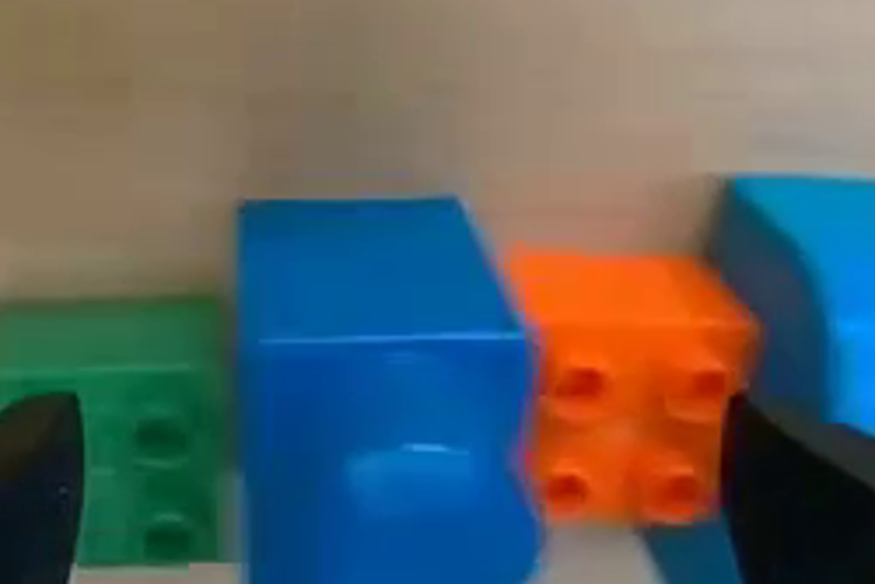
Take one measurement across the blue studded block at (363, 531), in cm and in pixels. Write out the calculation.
True span ≈ 3.1 cm
Edges: (242, 536), (536, 526)
Span in pixels = √((536 − 242)² + (536 − 526)²) = 294 px
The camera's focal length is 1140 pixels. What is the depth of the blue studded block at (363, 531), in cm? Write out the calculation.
Depth = focal length × true span / span in pixels = 1140 × 3.1 / 294 = 12.0 cm
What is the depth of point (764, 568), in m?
0.097
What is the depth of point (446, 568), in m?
0.112
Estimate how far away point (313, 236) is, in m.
0.144
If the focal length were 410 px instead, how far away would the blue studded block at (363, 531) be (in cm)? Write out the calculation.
Depth = focal length × true span / span in pixels = 410 × 3.1 / 294 = 4.3 cm
